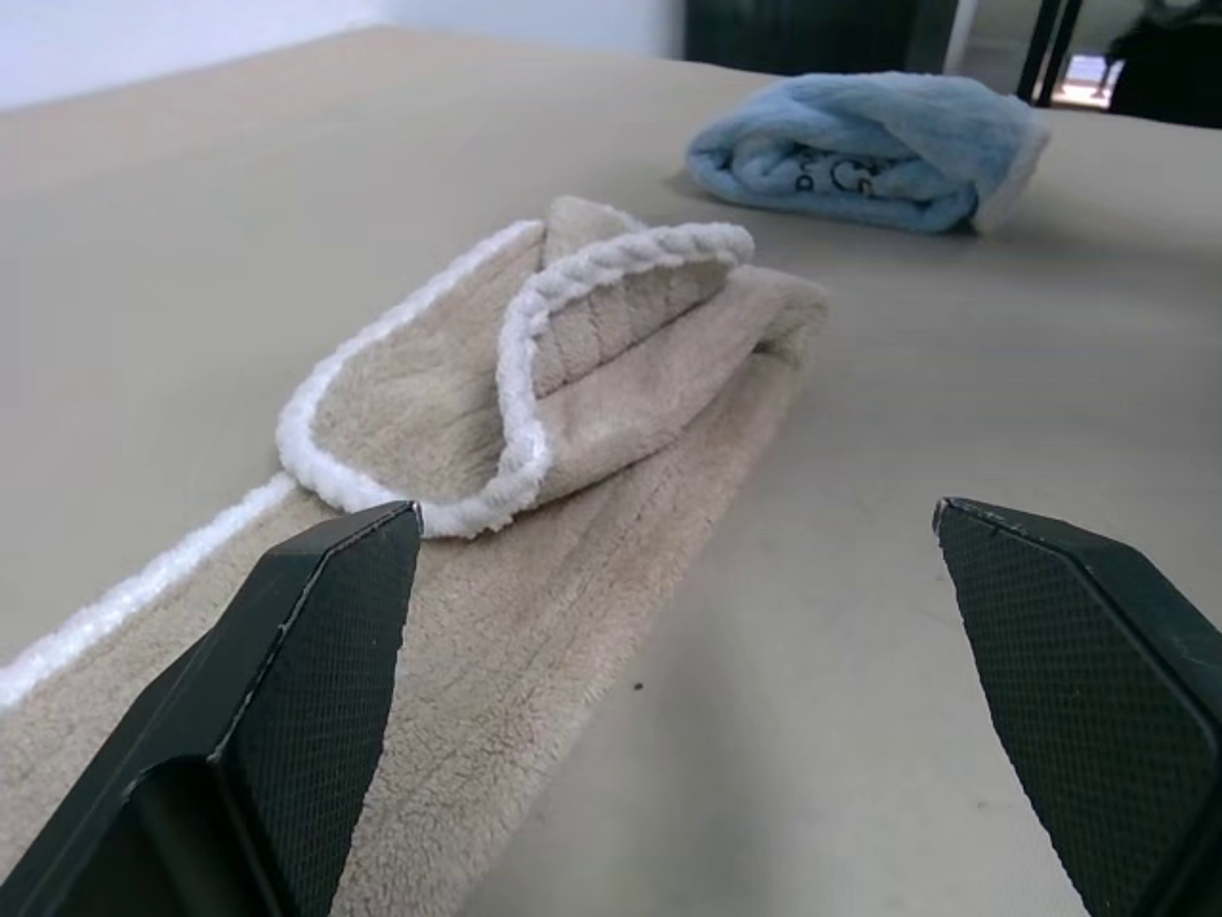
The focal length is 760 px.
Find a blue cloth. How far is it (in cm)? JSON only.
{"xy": [869, 155], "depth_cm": 34.6}
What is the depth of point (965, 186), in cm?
32.8
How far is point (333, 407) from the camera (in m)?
0.214
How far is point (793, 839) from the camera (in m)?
0.130
